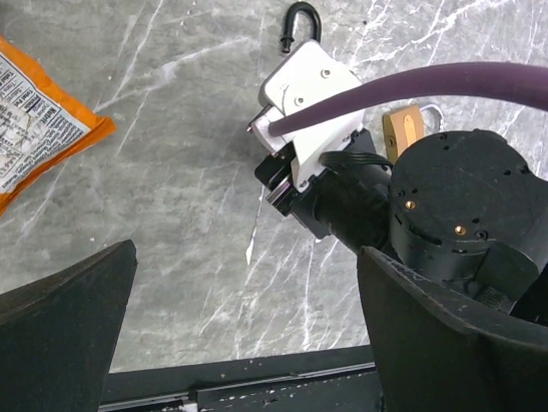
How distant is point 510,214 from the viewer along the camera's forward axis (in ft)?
0.514

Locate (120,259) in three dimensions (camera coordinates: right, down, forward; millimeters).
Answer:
(-52, 18, 131)

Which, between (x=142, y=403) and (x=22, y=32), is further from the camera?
(x=142, y=403)

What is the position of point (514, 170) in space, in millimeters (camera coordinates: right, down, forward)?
(99, -14, 164)

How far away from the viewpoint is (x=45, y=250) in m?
0.289

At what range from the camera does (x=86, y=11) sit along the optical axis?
10.89 inches

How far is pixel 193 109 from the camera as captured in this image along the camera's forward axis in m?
0.335

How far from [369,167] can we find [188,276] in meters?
0.195

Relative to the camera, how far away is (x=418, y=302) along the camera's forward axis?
0.303 ft

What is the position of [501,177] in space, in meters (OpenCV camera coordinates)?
(0.094, -0.012, 0.164)

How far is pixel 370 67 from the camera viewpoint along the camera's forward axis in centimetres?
43.8

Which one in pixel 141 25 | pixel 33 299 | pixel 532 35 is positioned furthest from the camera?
pixel 532 35

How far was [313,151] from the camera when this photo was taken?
230 millimetres

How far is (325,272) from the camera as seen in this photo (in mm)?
454

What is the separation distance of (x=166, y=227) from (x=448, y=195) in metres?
0.241

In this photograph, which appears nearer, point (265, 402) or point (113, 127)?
point (113, 127)

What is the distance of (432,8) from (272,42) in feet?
0.784

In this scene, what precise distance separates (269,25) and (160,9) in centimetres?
10.3

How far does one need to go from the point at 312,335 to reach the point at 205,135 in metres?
0.265

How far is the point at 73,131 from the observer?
0.766 ft

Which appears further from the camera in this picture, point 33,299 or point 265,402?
point 265,402

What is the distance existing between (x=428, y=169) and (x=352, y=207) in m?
0.079

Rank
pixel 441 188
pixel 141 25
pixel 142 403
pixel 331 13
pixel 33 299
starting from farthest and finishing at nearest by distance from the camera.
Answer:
pixel 331 13
pixel 142 403
pixel 141 25
pixel 441 188
pixel 33 299
